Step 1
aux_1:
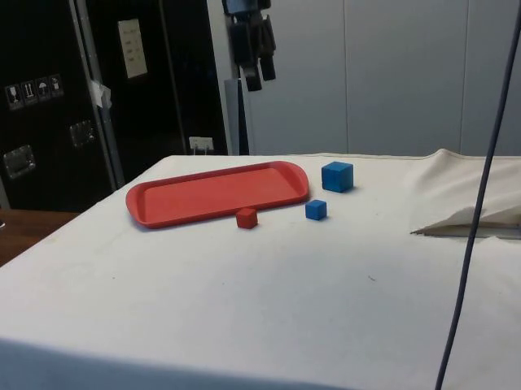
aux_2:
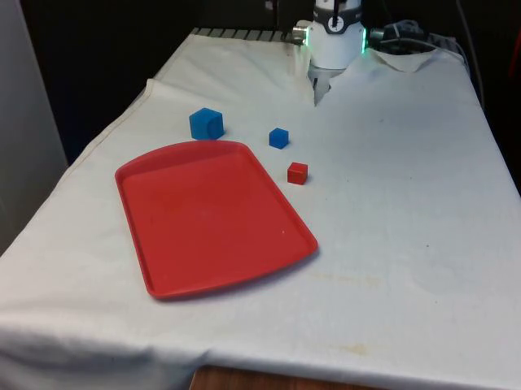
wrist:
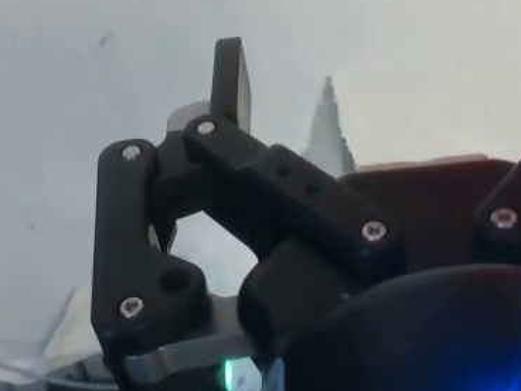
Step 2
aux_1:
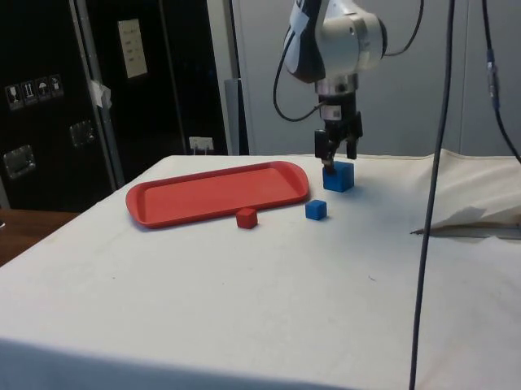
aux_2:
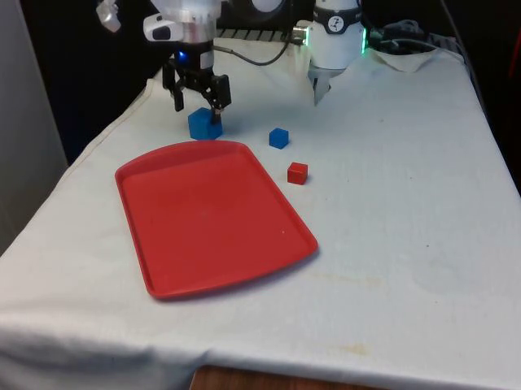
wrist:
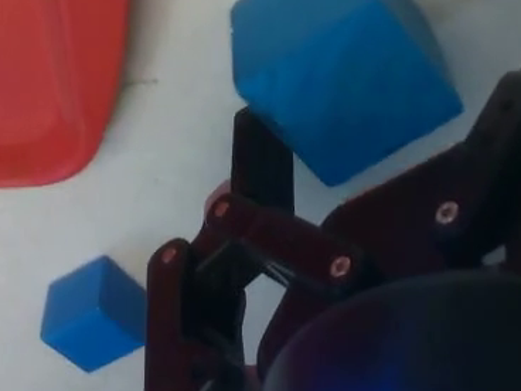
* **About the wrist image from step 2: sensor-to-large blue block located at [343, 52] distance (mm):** 236
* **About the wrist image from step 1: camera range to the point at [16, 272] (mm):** 766
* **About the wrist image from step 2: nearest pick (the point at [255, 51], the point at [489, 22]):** point at [255, 51]
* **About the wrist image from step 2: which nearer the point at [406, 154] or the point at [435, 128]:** point at [435, 128]
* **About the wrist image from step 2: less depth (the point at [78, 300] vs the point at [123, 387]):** point at [78, 300]
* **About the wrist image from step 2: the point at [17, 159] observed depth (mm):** 305
